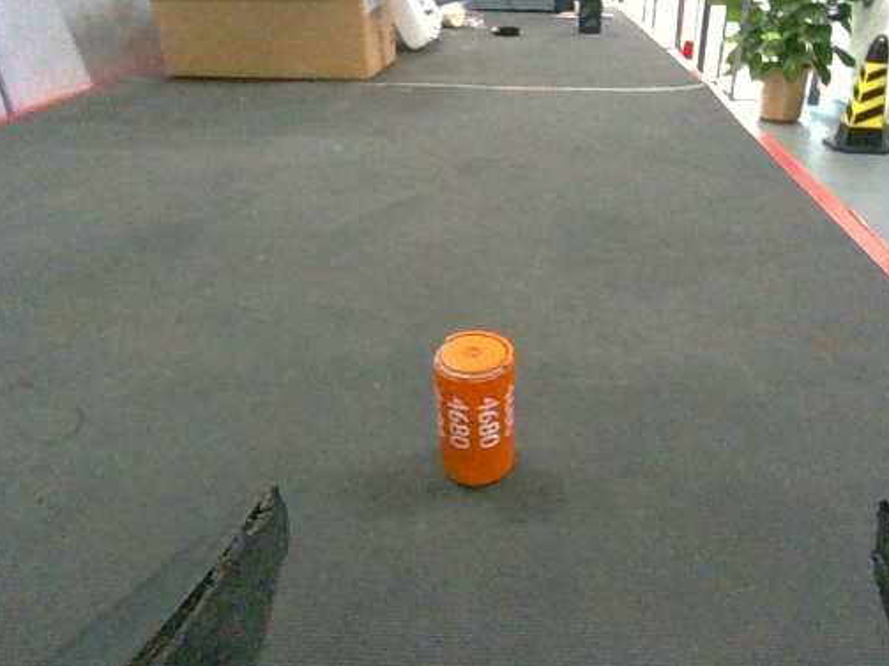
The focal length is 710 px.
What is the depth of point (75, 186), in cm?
90.2
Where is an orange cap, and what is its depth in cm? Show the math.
Location: (476, 410)
Opposite edges: (474, 331), (474, 486)
Apparent span = 486 - 331 = 155 px
True span: about 9.0 cm
Depth = focal length * true span / apparent span = 710 * 9.0 / 155 = 41.2 cm
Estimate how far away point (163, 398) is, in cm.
48.8
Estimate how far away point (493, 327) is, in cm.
57.5
